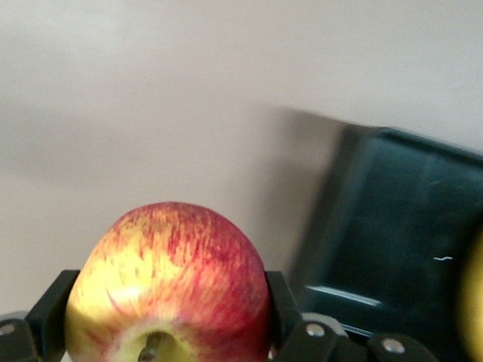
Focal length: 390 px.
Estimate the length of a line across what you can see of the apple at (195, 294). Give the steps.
Real size ≈ 6.5 cm
Endpoints: (70, 294), (268, 294)
Size in pixels = 268 - 70 = 198 px
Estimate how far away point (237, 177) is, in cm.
41.2
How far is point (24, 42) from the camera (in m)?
0.404
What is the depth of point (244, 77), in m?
0.390
